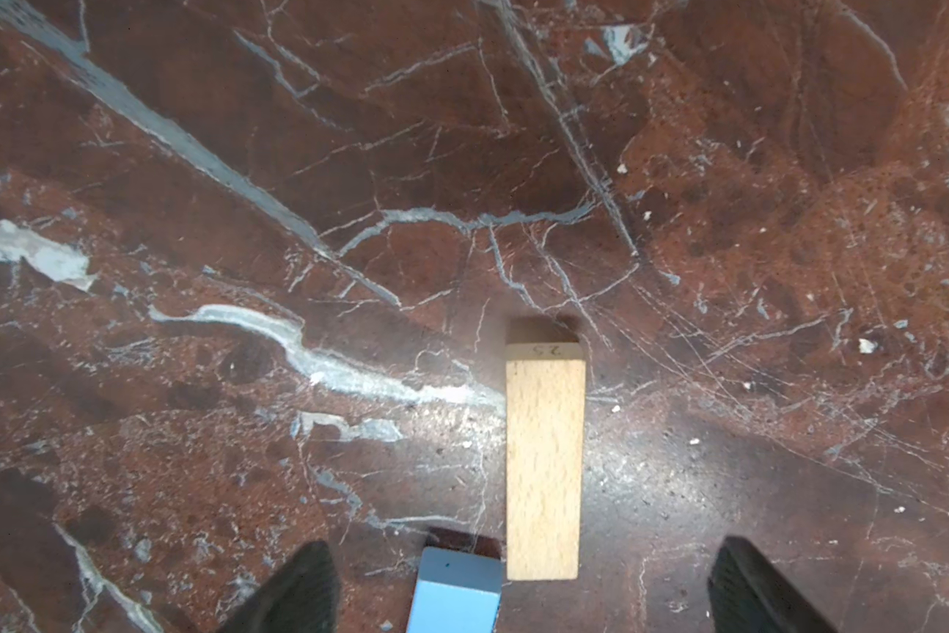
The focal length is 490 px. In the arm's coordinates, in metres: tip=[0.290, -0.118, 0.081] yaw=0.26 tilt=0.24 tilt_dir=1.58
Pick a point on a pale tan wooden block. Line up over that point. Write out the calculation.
Pale tan wooden block: at (545, 366)
Spot straight below the gripper: (515, 413)
Gap right in the picture ≈ 0.009 m
Gap up in the picture ≈ 0.014 m
Picture right, in the arm's axes = (cos(yaw), sin(yaw)) = (cos(0.26), sin(0.26)) = (0.966, 0.257)
Picture up, in the arm's axes = (-sin(yaw), cos(yaw)) = (-0.257, 0.966)
Move = gap right * picture right + gap up * picture up = 0.009 * (0.966, 0.257) + 0.014 * (-0.257, 0.966) = (0.005, 0.016) m
Target = tip + move = (0.290, -0.118) + (0.005, 0.016) = (0.295, -0.102) m
Length of the move = sqrt(0.005^2 + 0.016^2) = 0.017 m
Already lined up (within 0.02 m)? 0.017 < 0.02, so yes
